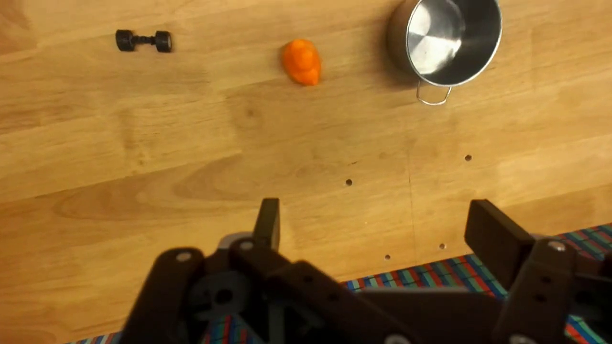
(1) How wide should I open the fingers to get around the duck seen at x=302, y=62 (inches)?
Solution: About 1.7 inches
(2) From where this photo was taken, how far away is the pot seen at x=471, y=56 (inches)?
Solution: About 14.6 inches
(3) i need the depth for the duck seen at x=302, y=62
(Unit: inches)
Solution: About 13.9 inches
